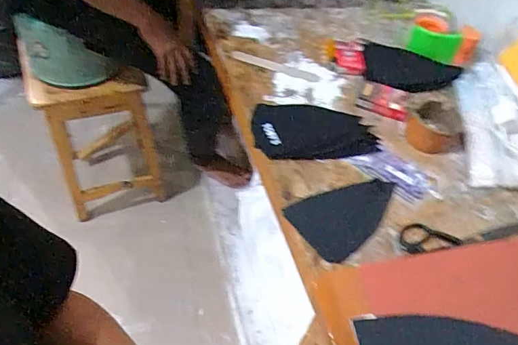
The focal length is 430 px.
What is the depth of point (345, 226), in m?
0.67
